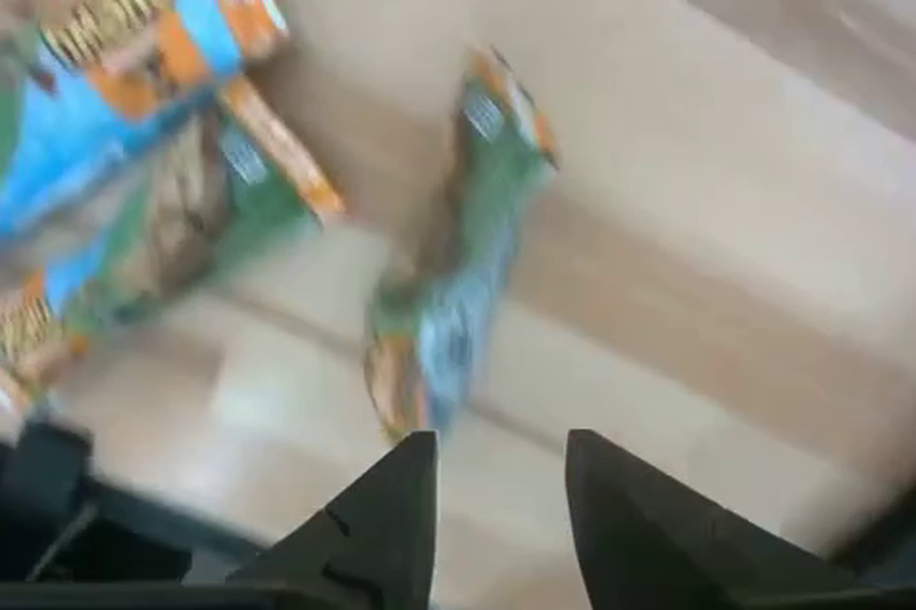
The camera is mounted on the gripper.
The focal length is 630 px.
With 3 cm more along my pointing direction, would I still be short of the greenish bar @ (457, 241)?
yes
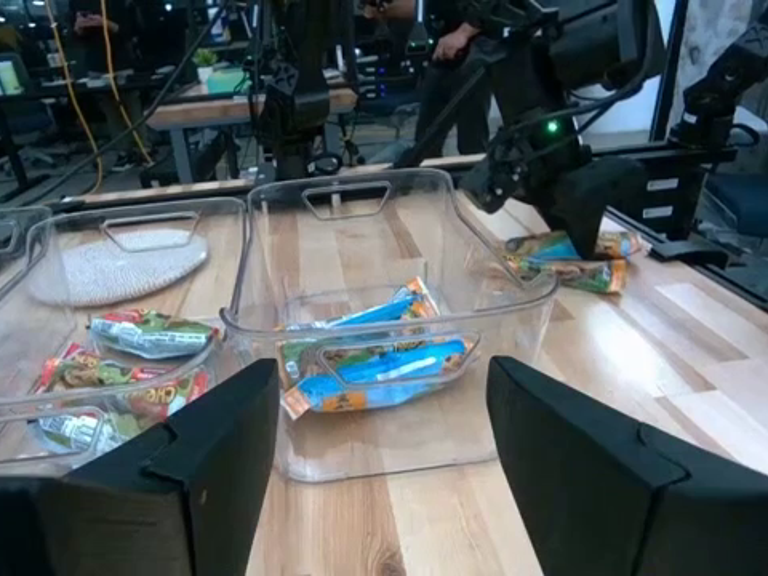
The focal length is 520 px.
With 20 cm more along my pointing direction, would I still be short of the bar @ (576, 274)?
yes
